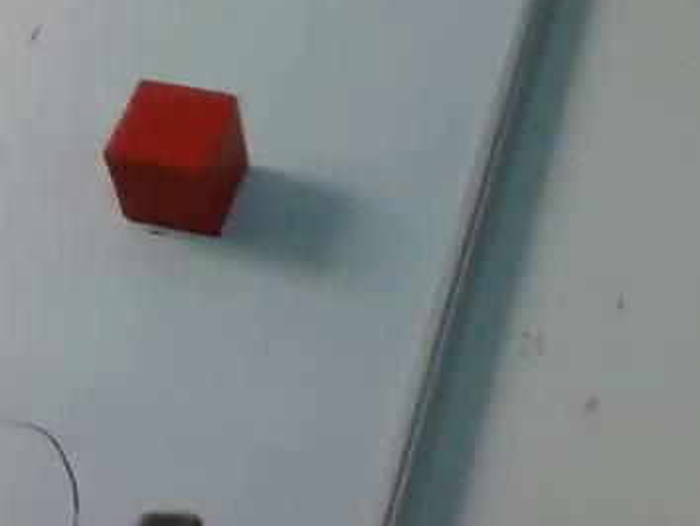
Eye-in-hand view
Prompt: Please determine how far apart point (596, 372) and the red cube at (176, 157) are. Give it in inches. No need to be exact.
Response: 8

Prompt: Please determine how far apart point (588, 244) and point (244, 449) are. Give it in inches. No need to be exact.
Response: 7

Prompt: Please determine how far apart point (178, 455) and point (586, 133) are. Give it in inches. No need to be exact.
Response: 10

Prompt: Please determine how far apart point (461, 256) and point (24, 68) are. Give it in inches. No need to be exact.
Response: 11

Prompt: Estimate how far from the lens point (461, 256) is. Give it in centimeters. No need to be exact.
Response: 56

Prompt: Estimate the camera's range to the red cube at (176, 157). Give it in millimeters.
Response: 547

